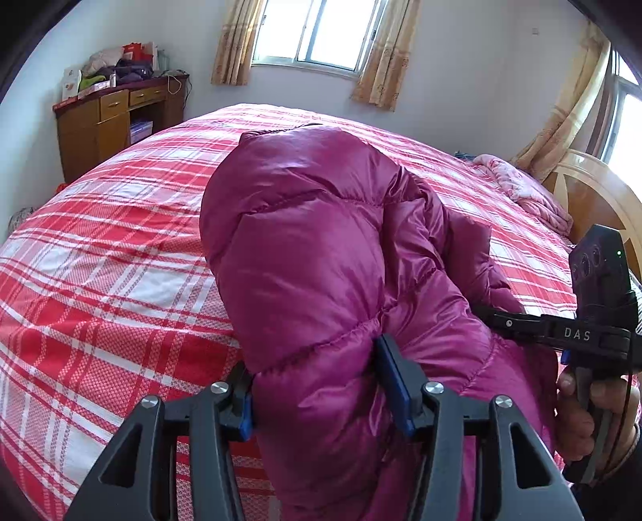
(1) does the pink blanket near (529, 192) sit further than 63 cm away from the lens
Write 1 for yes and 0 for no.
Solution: 1
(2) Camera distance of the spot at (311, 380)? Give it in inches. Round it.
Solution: about 3 in
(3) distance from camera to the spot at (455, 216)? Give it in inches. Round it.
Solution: about 7 in
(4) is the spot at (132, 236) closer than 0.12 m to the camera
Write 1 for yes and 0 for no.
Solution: 0
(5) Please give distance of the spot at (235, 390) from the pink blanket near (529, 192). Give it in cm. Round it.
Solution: about 130 cm
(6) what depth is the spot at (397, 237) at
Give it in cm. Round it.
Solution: about 13 cm
